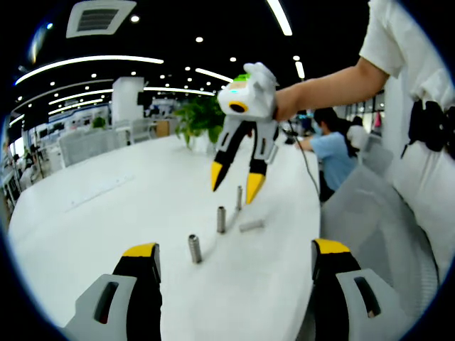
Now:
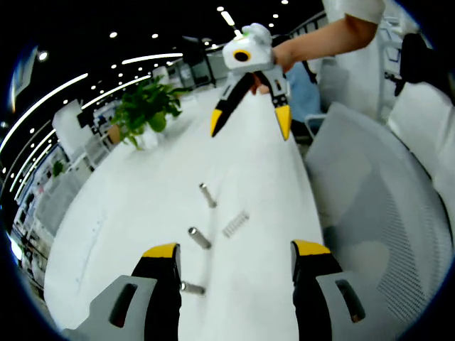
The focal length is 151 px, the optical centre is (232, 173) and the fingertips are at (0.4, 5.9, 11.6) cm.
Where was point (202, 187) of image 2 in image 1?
[239, 188]
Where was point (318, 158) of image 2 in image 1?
[333, 209]
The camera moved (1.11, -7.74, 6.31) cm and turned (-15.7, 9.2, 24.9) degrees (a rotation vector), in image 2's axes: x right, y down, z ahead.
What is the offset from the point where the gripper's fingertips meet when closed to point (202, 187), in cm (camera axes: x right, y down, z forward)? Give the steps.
In image 1: (239, 188)
Lens distortion: small
Without the rotation = (239, 188) rotated by (15.7, -9.2, -24.9) degrees = (212, 148)
Disparity in y = 148 − 187 = -39 px
Pixels from centre = 148 − 173 = -25 px
Depth = (focal length × move down − pixels from centre × move ahead) / disparity = (151 × (-7.74) − (-25) × 6.31) / (-39) = (-1168.74 − (-157.75)) / (-39) = -1010.99 / (-39) = 25.9 cm
Right of the camera ≈ -5.3 cm
Down from the camera ≈ 2.5 cm
Offset = (right, down, depth) − fingertips = (-5.3, 2.5, 25.9) − (0.4, 5.9, 11.6) = (-5.7, -3.4, 14.3) cm
Would the fingertips close on that exact spot? no
